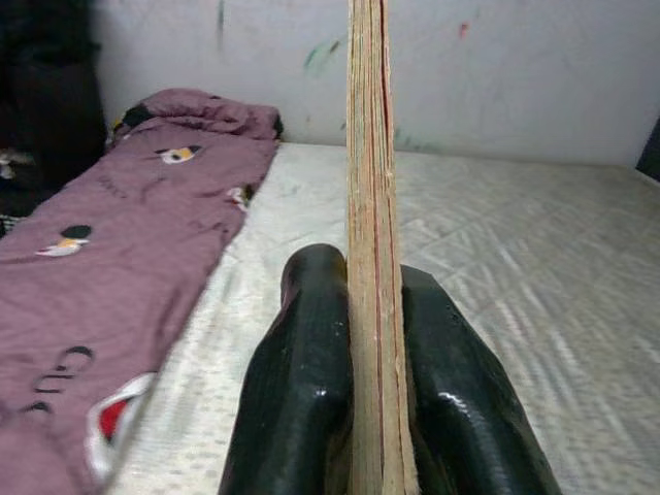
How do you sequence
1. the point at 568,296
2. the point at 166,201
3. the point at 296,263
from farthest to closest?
1. the point at 166,201
2. the point at 568,296
3. the point at 296,263

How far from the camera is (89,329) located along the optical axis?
0.59 metres

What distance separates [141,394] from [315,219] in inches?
21.94

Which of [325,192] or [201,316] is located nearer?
[201,316]

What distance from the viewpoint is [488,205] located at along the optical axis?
3.665ft

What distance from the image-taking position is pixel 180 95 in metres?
1.33

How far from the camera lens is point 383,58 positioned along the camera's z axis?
0.10 m

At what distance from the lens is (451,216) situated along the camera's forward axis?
1.04 metres

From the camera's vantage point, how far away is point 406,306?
0.243ft

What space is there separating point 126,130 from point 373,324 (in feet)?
4.80

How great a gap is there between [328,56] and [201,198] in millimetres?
676

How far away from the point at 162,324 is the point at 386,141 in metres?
0.60

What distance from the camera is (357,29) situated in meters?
0.11

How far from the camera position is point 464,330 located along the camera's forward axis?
0.222ft

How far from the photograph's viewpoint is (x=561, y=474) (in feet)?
1.57

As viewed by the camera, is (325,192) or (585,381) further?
(325,192)

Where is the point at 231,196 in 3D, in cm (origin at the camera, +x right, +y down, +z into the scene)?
(-23.4, -11.7, 97.3)

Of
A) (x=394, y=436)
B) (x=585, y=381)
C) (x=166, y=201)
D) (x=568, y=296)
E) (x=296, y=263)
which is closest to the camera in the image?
(x=394, y=436)

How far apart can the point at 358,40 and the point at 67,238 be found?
86.6 cm

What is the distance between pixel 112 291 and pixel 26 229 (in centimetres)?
32.7

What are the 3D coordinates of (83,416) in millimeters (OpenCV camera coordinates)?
(-281, 190, 471)

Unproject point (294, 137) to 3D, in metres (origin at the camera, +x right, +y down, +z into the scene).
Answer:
(-0.132, -0.376, 1.448)
